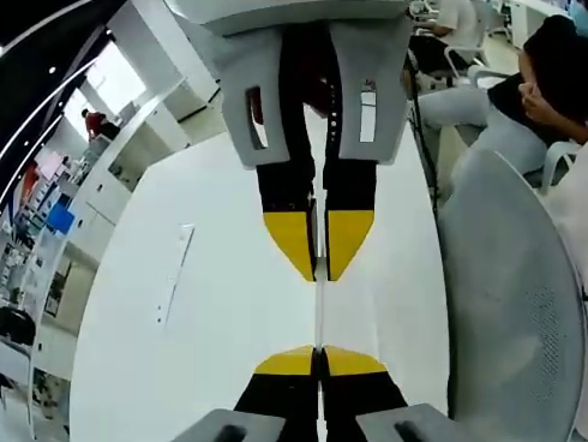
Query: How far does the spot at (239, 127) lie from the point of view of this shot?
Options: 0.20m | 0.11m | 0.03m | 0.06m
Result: 0.11m
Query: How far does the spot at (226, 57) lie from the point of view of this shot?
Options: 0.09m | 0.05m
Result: 0.09m
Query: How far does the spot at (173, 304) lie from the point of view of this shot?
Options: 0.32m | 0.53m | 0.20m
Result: 0.53m
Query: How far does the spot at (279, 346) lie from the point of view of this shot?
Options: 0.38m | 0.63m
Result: 0.38m
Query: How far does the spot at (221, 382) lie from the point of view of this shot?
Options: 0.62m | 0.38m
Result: 0.38m
